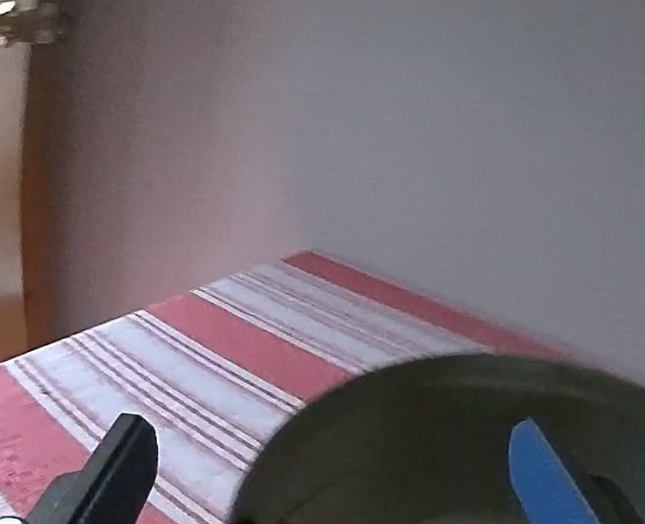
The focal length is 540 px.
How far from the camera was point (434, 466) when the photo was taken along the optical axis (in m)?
0.236

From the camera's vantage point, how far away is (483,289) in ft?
1.578

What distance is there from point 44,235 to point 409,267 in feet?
1.694

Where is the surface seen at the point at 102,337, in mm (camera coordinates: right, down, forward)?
(-145, 49, 332)

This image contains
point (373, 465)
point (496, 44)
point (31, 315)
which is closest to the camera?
point (373, 465)

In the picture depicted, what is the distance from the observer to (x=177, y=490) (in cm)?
22.2

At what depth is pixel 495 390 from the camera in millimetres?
251

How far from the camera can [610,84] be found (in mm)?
381

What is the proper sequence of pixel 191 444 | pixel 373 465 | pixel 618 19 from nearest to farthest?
pixel 373 465 → pixel 191 444 → pixel 618 19

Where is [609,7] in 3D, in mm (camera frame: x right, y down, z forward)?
(236, -212, 364)

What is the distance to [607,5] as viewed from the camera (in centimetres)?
36.5

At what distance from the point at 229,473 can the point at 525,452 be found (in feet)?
0.575

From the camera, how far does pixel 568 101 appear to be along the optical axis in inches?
15.90

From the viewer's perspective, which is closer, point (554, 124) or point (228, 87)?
point (554, 124)

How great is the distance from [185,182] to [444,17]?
362 millimetres

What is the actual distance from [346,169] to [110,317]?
1.510 feet

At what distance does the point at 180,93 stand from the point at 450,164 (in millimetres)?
343

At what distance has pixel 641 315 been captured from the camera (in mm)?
406

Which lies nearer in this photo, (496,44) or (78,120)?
(496,44)

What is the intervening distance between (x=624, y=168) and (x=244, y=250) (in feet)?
1.347

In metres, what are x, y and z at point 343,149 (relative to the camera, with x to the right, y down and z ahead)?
(0.021, -0.111, 0.524)

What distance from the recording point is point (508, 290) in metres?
0.469

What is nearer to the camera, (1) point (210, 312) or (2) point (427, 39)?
(1) point (210, 312)
